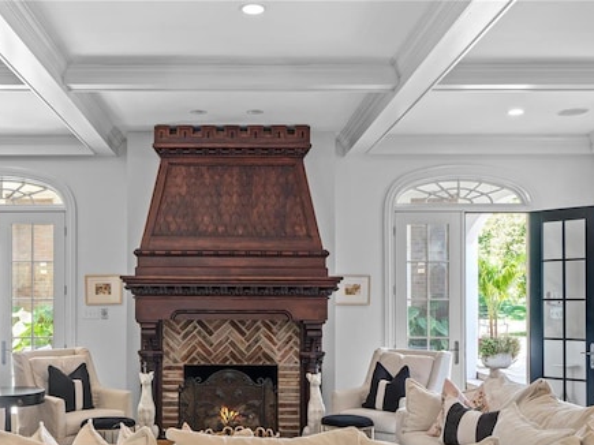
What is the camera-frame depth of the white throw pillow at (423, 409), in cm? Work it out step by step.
Opposite edges: (410, 378), (410, 432)
Real span across the view ≈ 34.8 cm
Span in the image = 432 − 378 = 54 px
Focal length ≈ 760 px
Depth = focal length × real span ÷ span in the image = 760 × 34.8 ÷ 54 = 489.8 cm
